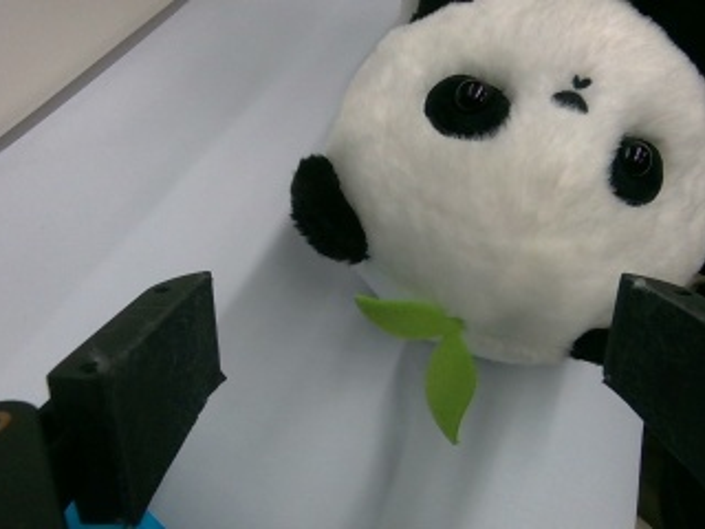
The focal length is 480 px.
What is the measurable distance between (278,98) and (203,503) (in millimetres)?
209

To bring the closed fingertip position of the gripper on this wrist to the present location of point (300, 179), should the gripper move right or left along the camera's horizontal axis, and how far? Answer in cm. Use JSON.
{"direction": "left", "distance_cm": 3.1}

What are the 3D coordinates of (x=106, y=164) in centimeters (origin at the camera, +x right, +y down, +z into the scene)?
(-12.3, -5.0, 24.3)

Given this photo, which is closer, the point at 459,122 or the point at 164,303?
the point at 164,303

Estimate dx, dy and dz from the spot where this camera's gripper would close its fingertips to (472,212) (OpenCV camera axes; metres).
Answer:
(0.019, -0.022, 0.017)

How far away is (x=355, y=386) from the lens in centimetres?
19.2

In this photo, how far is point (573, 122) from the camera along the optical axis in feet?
0.40

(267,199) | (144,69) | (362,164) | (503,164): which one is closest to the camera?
(503,164)

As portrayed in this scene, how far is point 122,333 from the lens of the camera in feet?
0.24

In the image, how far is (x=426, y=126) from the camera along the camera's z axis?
5.46 inches

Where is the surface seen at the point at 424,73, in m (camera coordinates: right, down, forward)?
(0.022, -0.058, 0.145)

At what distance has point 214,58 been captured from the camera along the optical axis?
290 mm

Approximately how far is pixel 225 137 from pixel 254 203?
48 millimetres

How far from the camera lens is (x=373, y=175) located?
0.14 meters

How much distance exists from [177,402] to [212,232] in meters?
0.15

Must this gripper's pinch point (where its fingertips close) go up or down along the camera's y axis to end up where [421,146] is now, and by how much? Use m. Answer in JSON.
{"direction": "up", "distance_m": 0.041}

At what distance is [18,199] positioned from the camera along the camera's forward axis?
228mm

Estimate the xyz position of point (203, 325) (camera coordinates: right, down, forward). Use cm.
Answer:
(-2.9, 1.2, 9.4)

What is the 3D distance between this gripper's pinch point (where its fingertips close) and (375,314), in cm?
3.9

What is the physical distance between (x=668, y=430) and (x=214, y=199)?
206 millimetres

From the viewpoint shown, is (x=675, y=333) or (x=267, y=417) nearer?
(x=675, y=333)

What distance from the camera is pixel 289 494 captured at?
171 mm

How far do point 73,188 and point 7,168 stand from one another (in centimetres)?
3.5

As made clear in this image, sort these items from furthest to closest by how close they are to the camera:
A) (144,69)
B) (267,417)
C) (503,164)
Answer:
1. (144,69)
2. (267,417)
3. (503,164)

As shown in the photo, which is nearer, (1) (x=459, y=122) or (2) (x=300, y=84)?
(1) (x=459, y=122)

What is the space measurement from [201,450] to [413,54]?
0.512ft

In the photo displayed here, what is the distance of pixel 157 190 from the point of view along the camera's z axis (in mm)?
236
